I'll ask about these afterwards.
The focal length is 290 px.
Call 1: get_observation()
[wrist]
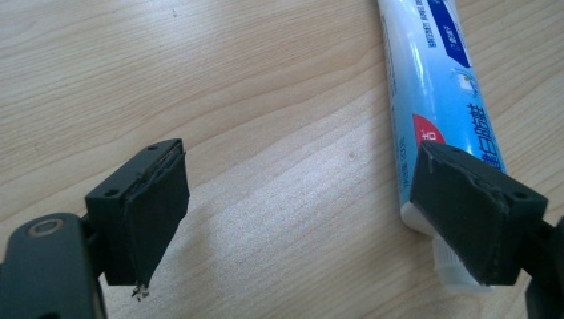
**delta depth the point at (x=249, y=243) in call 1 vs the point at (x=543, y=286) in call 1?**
About 58 millimetres

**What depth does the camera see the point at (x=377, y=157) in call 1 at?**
About 142 millimetres

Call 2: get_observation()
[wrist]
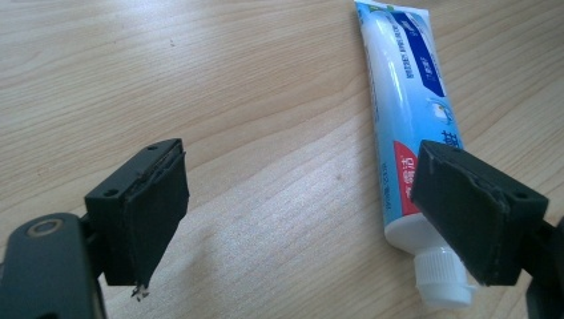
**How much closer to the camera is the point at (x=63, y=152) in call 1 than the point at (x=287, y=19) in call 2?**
85 millimetres

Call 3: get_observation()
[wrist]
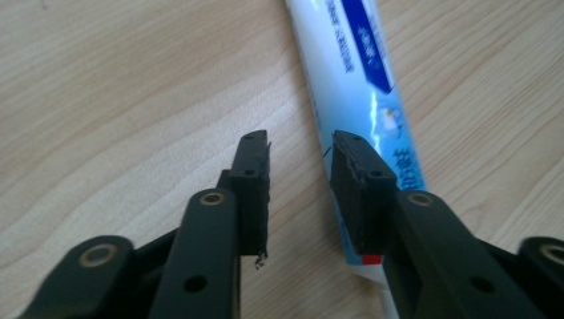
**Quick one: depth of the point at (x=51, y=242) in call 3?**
About 120 millimetres

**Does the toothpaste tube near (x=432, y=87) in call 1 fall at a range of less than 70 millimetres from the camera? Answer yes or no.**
No

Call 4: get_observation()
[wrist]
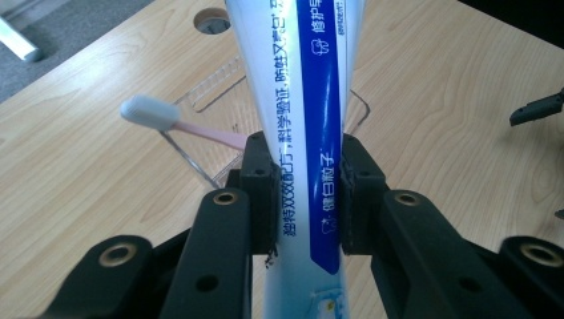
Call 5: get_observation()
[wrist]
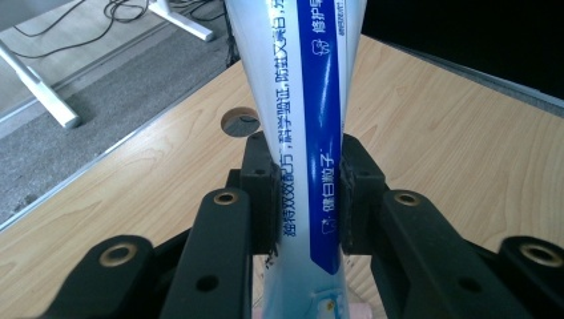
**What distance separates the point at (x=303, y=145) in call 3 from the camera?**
About 143 millimetres

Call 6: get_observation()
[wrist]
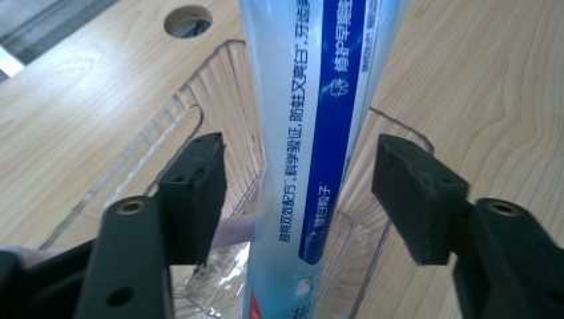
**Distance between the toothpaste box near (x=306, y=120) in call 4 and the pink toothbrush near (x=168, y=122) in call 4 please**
About 109 millimetres

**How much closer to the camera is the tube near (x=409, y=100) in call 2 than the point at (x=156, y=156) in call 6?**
83 millimetres

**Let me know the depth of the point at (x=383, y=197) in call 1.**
About 132 millimetres

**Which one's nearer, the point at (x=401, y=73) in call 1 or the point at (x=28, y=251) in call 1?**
The point at (x=28, y=251) in call 1

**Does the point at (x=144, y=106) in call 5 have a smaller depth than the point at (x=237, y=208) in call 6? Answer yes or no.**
No

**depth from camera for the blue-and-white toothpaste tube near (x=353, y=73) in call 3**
About 117 millimetres

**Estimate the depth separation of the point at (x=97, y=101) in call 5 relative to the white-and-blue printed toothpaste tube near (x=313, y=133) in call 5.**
About 1118 millimetres

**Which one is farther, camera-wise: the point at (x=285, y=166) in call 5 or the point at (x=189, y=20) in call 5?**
The point at (x=189, y=20) in call 5

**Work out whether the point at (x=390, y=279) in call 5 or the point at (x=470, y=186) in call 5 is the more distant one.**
The point at (x=470, y=186) in call 5

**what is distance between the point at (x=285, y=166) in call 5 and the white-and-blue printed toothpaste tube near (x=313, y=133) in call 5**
About 12 millimetres

